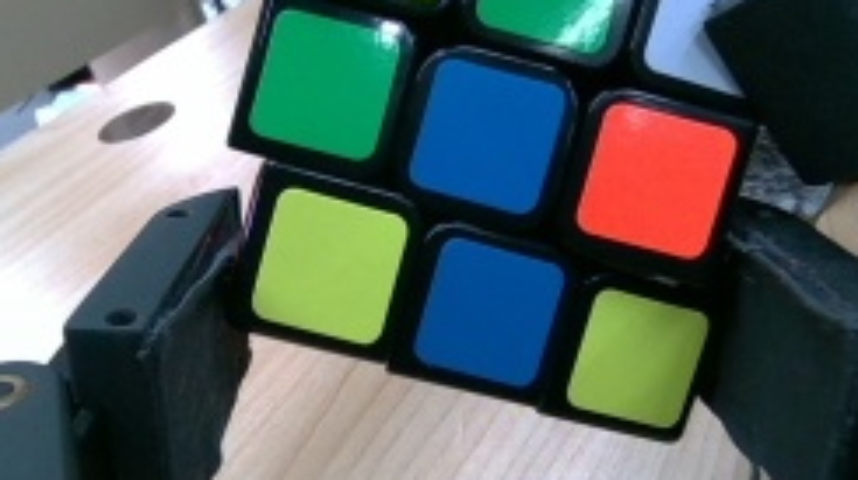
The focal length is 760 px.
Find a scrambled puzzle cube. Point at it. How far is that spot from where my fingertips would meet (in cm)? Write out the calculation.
Where the fingertips would meet: at (457, 278), depth ≈ 11.2 cm
Scrambled puzzle cube: at (495, 120), depth ≈ 8.2 cm
Forward = object depth - fingertip depth = 8.2 - 11.2 = -3.0 cm
Right of the fingertips ≈ 0.1 cm
Down from the fingertips ≈ -1.9 cm
Straight-line distance = √(forward² + right² + down²) = √((-3.0)² + 0.1² + (-1.9)²) = 3.6 cm
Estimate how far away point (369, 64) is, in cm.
8.3
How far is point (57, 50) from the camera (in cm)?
163.1
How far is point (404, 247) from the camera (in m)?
0.09
